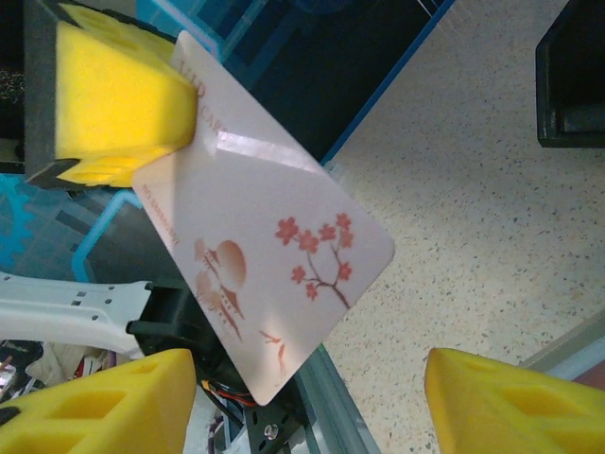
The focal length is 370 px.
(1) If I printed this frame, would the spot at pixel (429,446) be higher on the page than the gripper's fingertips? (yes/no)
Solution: no
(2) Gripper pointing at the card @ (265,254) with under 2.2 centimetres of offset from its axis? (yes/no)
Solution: no
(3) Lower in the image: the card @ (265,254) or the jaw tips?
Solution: the jaw tips
